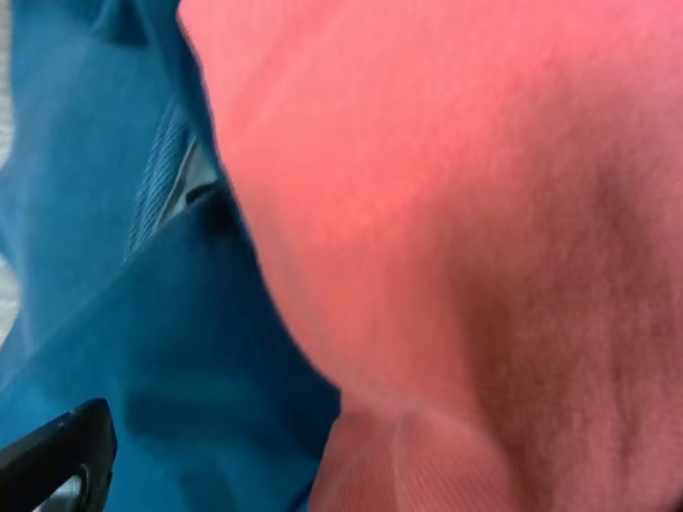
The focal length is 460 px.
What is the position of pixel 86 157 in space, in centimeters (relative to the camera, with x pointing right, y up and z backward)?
(-6.2, 2.4, -11.1)

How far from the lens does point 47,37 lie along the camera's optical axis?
4.58 inches

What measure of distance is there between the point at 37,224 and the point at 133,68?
1.78 inches

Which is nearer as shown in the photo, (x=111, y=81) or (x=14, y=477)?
(x=14, y=477)

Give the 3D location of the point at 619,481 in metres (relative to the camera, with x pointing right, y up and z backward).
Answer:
(0.037, -0.030, -0.062)

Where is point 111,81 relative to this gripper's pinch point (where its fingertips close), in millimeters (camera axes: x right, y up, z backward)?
(-53, 77, -14)

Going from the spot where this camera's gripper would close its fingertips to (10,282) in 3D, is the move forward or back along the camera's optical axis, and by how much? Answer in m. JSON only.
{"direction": "forward", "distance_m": 0.082}

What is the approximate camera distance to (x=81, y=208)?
11.1 cm

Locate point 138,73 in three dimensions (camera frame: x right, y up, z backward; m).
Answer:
(-0.048, 0.044, -0.108)

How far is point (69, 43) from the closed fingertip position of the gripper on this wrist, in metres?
0.111

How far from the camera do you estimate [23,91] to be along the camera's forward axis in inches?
4.76

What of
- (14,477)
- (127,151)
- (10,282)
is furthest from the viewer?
(10,282)

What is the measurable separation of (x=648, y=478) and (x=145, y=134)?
0.377ft

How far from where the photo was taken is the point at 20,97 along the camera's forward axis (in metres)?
0.122

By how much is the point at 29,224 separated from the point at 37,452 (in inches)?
2.65

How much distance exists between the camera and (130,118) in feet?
0.356

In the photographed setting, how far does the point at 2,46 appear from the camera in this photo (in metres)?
0.169

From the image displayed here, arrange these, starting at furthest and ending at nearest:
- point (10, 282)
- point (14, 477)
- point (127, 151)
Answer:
point (10, 282) > point (127, 151) > point (14, 477)

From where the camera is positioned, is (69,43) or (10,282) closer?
(69,43)

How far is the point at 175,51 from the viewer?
10.3 cm

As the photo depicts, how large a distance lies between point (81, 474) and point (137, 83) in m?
0.085

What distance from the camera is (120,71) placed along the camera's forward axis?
4.28 inches

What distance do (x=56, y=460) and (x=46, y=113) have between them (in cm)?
8.5

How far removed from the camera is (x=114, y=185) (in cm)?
11.0

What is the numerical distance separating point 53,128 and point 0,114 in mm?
87
